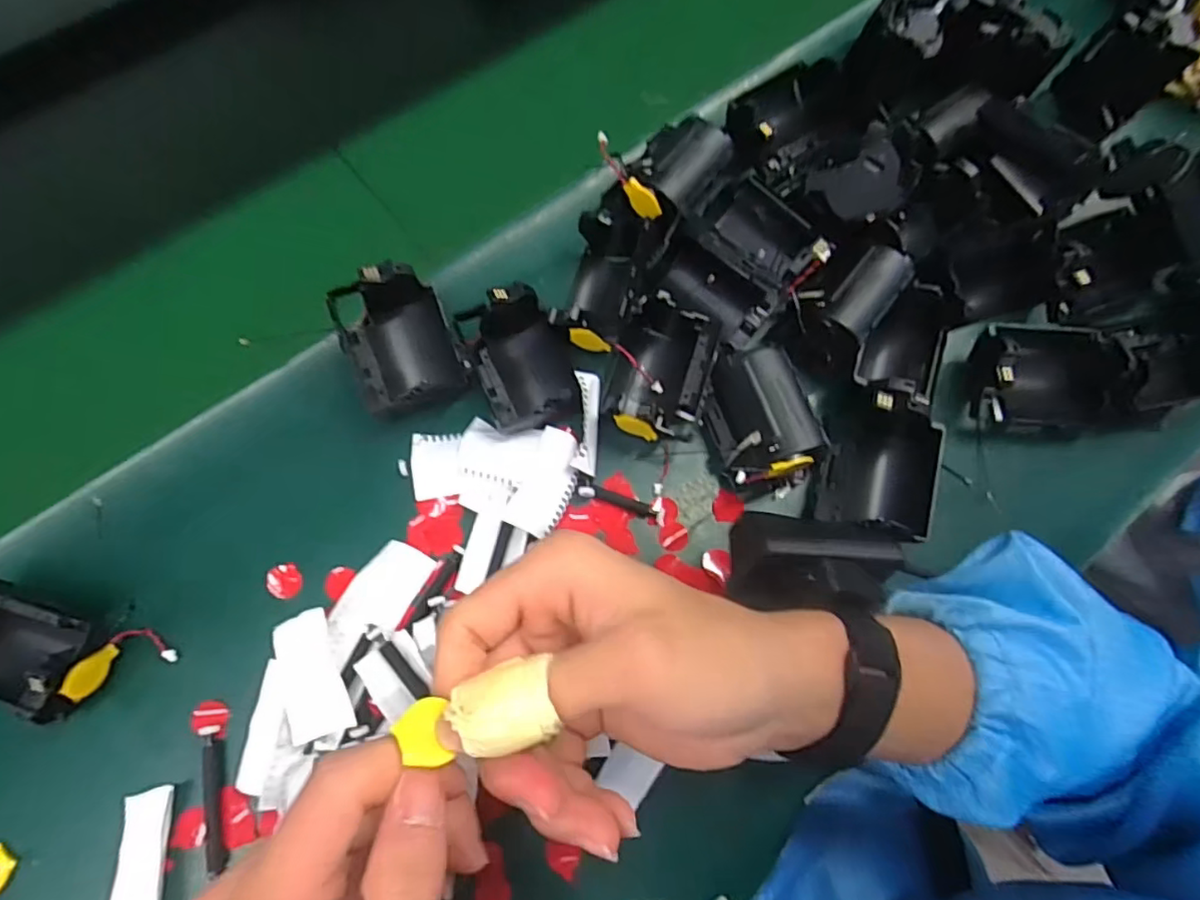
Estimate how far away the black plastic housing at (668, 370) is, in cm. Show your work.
Opposite edges: (679, 309), (639, 438)
Physical span: about 7.4 cm
Apparent span = sqrt((679 - 639)^2 + (438 - 309)^2) = 135 px
Focal length: about 600 px
Depth = focal length * physical span / apparent span = 600 * 7.4 / 135 = 32.9 cm
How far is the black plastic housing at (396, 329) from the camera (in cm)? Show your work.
Opposite edges: (365, 266), (425, 408)
Physical span: about 8.2 cm
Apparent span = sqrt((425 - 365)^2 + (408 - 266)^2) = 154 px
Depth = focal length * physical span / apparent span = 600 * 8.2 / 154 = 31.9 cm
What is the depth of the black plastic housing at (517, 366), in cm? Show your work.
Opposite edges: (493, 287), (552, 425)
Physical span: about 8.1 cm
Apparent span = sqrt((552 - 493)^2 + (425 - 287)^2) = 150 px
Depth = focal length * physical span / apparent span = 600 * 8.1 / 150 = 32.4 cm
